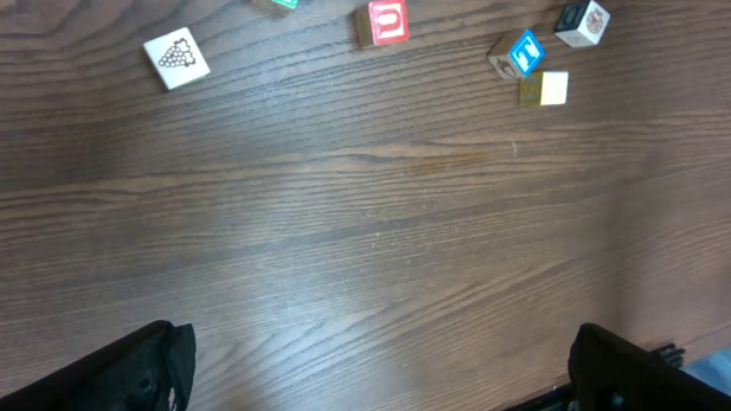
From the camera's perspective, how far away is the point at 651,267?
54.3 centimetres

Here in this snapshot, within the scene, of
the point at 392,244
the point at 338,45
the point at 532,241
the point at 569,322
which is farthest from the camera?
the point at 569,322

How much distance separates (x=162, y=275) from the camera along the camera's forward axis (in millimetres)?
310

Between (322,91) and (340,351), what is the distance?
0.253 m

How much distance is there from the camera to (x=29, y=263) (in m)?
0.274

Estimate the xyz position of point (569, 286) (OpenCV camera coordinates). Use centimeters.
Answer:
(26.1, 10.3, 49.0)

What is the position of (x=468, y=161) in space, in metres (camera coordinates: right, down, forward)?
(0.103, -0.044, 0.386)

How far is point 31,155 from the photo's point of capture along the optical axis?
25.9cm

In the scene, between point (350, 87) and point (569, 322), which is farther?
point (569, 322)

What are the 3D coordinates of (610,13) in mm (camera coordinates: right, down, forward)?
(257, -201, 400)

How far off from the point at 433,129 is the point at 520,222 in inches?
6.25

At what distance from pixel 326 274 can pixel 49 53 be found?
0.261 metres

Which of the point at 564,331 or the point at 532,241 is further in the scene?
the point at 564,331

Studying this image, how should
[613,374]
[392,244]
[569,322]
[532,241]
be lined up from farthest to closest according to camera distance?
[569,322], [532,241], [392,244], [613,374]

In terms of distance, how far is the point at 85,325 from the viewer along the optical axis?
299 millimetres

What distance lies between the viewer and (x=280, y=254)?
34.1 cm

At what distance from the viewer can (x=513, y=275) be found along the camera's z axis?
450 mm

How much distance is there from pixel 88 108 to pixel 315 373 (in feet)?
0.994

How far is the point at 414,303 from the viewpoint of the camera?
40.8 cm

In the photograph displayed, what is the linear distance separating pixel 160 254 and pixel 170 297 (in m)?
0.039

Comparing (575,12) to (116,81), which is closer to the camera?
(116,81)

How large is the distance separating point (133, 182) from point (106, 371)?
254 millimetres

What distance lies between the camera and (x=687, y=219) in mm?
544
